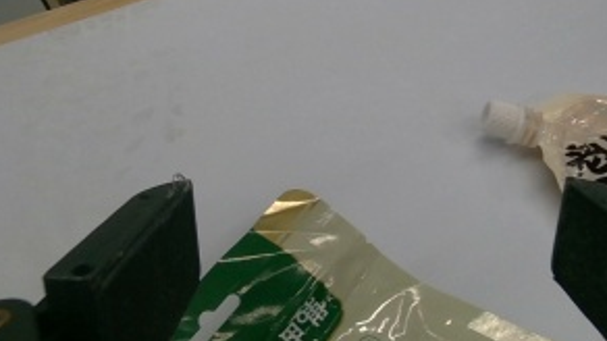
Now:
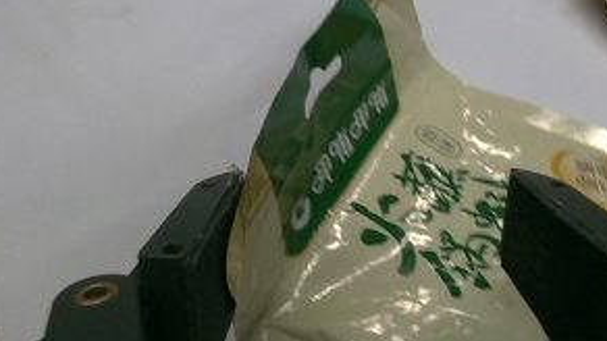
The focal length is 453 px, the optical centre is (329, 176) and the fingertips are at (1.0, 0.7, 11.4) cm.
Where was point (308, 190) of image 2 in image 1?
out of view
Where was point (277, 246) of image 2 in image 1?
out of view
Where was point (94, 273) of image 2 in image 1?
out of view
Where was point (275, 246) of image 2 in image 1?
out of view
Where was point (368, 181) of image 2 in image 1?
out of view
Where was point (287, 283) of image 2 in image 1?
out of view
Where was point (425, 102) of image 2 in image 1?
[372, 306]
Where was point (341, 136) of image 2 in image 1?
out of view
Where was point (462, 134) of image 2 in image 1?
out of view
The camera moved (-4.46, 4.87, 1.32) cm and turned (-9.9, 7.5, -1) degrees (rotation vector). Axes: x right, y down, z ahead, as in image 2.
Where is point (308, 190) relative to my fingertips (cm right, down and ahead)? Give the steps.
Same point in image 1: out of view, so can't triangulate
Estimated depth ≈ 13.0 cm
Right of the camera = (x - centre x) * depth / focal length = (308 - 329) * 13.0 / 453 = -0.6 cm
Down from the camera = (y - centre y) * depth / focal length = (190 - 176) * 13.0 / 453 = 0.4 cm
Offset = (right, down, depth) - fingertips = (-0.6, 0.4, 13.0) - (1.0, 0.7, 11.4) = (-1.6, -0.3, 1.6) cm
Between the fingers? no
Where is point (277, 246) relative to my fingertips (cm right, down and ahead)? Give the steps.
Same point in image 1: out of view, so can't triangulate
Estimated depth ≈ 11.3 cm
Right of the camera = (x - centre x) * depth / focal length = (277 - 329) * 11.3 / 453 = -1.3 cm
Down from the camera = (y - centre y) * depth / focal length = (246 - 176) * 11.3 / 453 = 1.7 cm
Offset = (right, down, depth) - fingertips = (-1.3, 1.7, 11.3) - (1.0, 0.7, 11.4) = (-2.3, 1.0, -0.1) cm
Between the fingers? maybe
